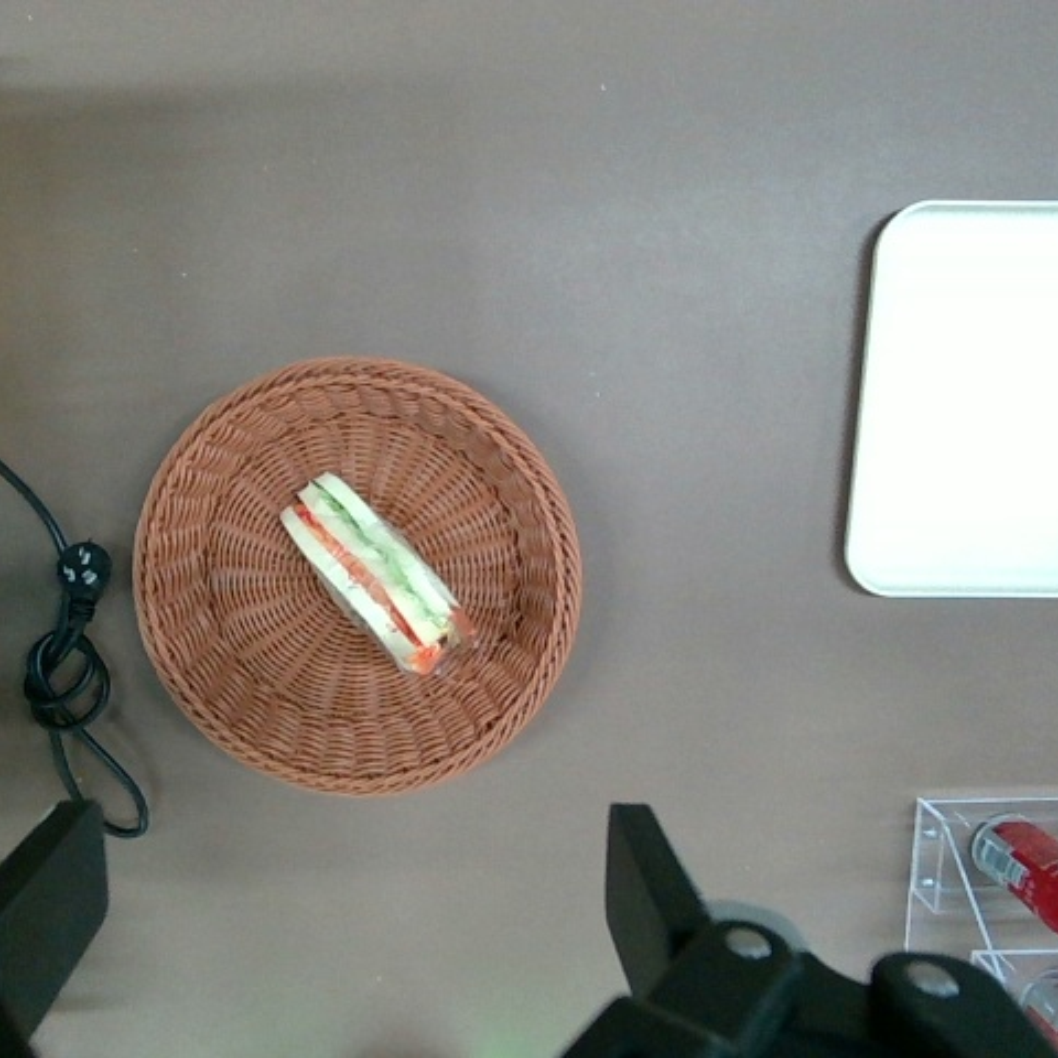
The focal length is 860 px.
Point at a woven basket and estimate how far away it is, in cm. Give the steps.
Position in the image: (261, 660)
Edges: (135, 577), (580, 577)
Size in the image = 580 - 135 = 445 px
True size ≈ 28.9 cm
Distance = focal length * true size / size in the image = 860 * 28.9 / 445 = 55.9 cm
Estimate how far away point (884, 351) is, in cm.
57.7
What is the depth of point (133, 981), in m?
0.675
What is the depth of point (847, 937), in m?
0.657
